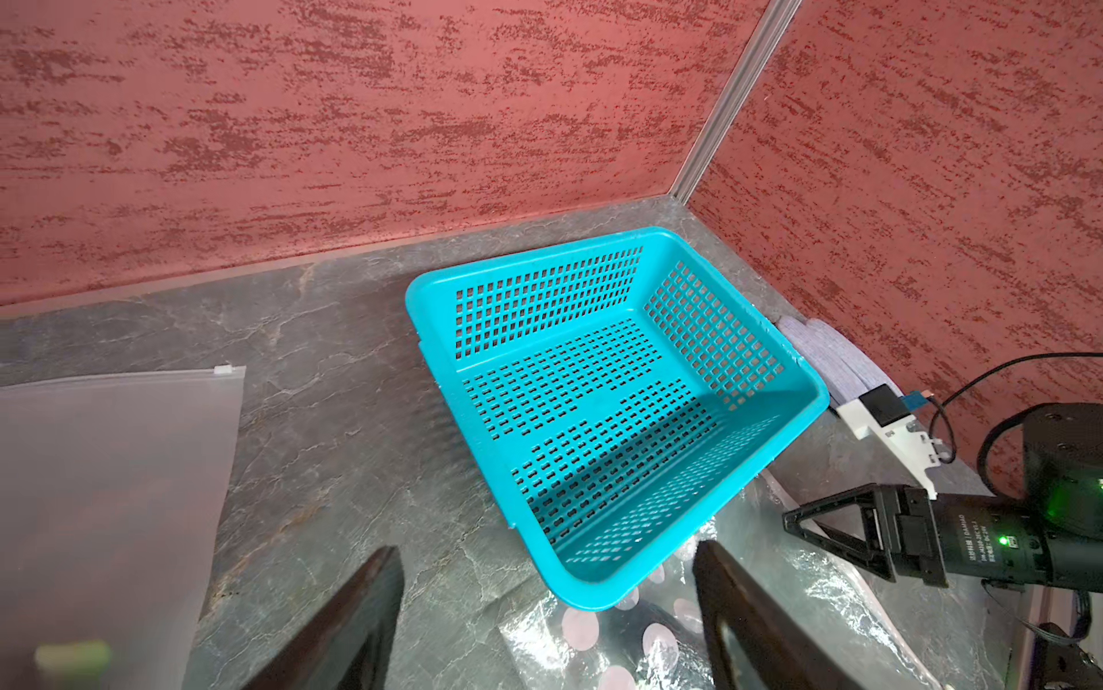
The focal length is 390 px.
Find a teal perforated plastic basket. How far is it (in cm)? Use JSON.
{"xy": [626, 389], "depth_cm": 45.0}
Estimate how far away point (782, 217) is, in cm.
71.2
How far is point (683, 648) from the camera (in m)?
0.31
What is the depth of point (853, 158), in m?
0.61
